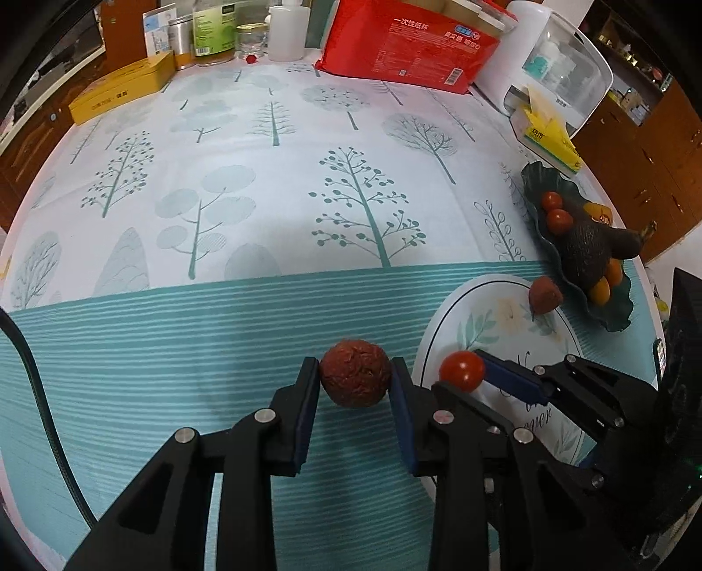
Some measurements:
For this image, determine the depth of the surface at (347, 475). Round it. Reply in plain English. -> The surface at (347, 475) lies at roughly 0.12 m from the camera.
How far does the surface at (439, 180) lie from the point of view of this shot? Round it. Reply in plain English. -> The camera depth at the surface at (439, 180) is 0.22 m.
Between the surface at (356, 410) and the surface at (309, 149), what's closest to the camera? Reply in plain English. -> Comparing the surface at (356, 410) with the surface at (309, 149), the nearer to the camera is the surface at (356, 410).
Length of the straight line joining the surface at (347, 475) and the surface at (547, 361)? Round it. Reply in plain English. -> In the real scene, the surface at (347, 475) and the surface at (547, 361) are separated by 0.18 m, point to point.
